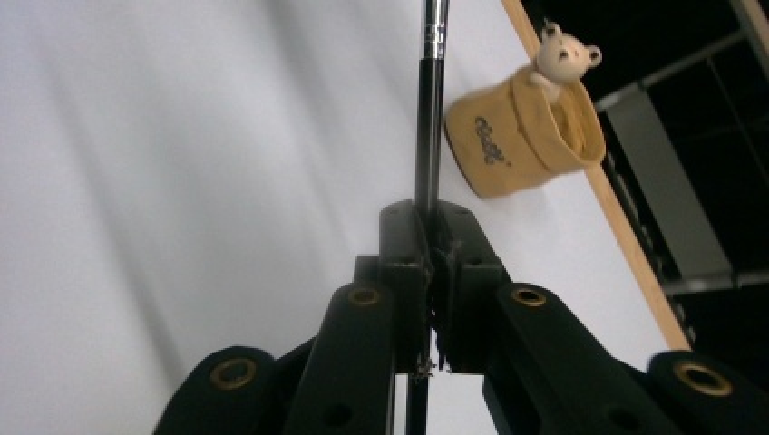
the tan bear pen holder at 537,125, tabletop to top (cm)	10
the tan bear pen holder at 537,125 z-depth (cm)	23
